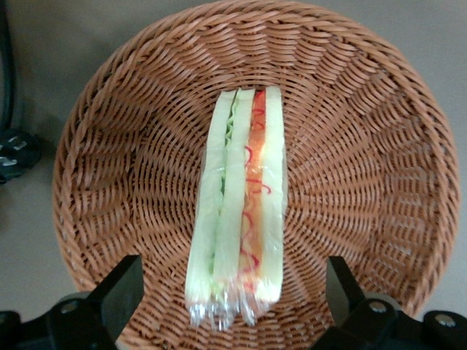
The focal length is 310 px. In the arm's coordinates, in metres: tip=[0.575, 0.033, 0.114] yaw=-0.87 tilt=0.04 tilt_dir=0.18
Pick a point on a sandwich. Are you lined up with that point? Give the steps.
Sandwich: at (240, 205)
Where the gripper would land: (237, 260)
Offset right in the picture ≈ 0.001 m
Offset up in the picture ≈ 0.025 m
Picture right, in the arm's axes = (cos(yaw), sin(yaw)) = (cos(-0.87), sin(-0.87)) = (0.645, -0.764)
Picture up, in the arm's axes = (-sin(yaw), cos(yaw)) = (0.764, 0.645)
Move = offset right × picture right + offset up × picture up = 0.001 × (0.645, -0.764) + 0.025 × (0.764, 0.645) = (0.020, 0.015) m
Goal = tip + move = (0.575, 0.033) + (0.020, 0.015) = (0.595, 0.048) m
Length of the move = √(0.020² + 0.015²) = 0.025 m
Lined up (within 0.02 m)? 0.025 ≥ 0.02, so no
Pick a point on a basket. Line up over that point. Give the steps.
Basket: at (371, 164)
Where the gripper would land: (237, 260)
Offset right in the picture ≈ 0.109 m
Offset up in the picture ≈ 0.034 m
Picture right, in the arm's axes = (cos(yaw), sin(yaw)) = (cos(-0.87), sin(-0.87)) = (0.645, -0.764)
Picture up, in the arm's axes = (-sin(yaw), cos(yaw)) = (0.764, 0.645)
Move = offset right × picture right + offset up × picture up = 0.109 × (0.645, -0.764) + 0.034 × (0.764, 0.645) = (0.096, -0.061) m
Goal = tip + move = (0.575, 0.033) + (0.096, -0.061) = (0.671, -0.028) m
Length of the move = √(0.096² + (-0.061)²) = 0.114 m
Lined up before the move (within 0.02 m)? 0.114 ≥ 0.02, so no
